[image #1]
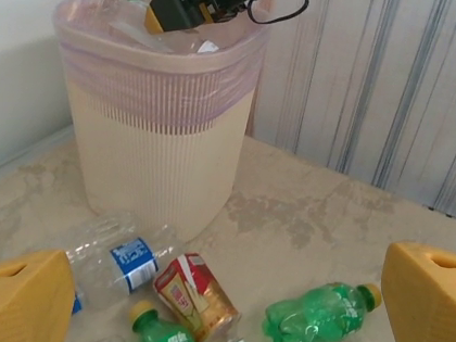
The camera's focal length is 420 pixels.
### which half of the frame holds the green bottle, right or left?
right

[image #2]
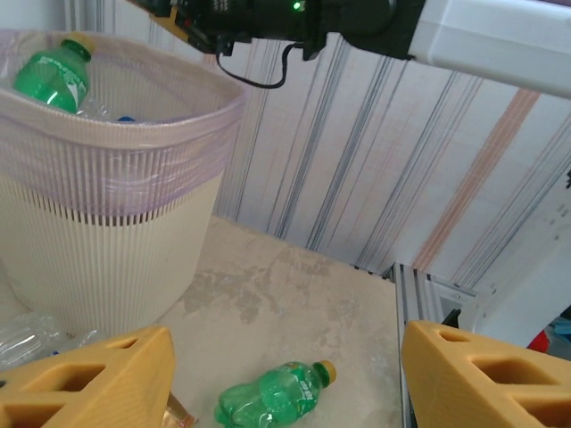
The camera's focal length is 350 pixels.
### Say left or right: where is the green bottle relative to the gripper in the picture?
left

